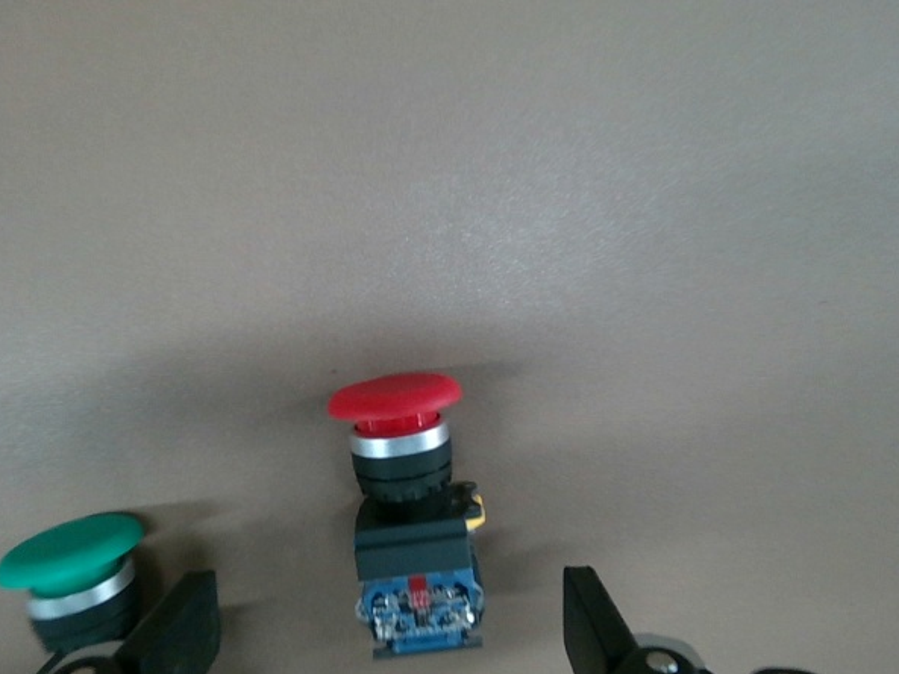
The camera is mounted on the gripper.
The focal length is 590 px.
**Question:** Of two statements, 'the green-capped button at (x=73, y=556) is left of the centre' and 'the green-capped button at (x=73, y=556) is right of the centre', which is true, the first or the second?
**Answer:** The first

**Question:** Suppose the gripper picks items starting from the bottom of the frame and working up. Which of the green-capped button at (x=73, y=556) or the red cap at (x=397, y=405) does it pick second?
**Answer:** The red cap

**Question:** Which should a helper touch first if told to work through the objects from left to right in this photo, the red cap at (x=397, y=405) or the green-capped button at (x=73, y=556)?
**Answer:** The green-capped button

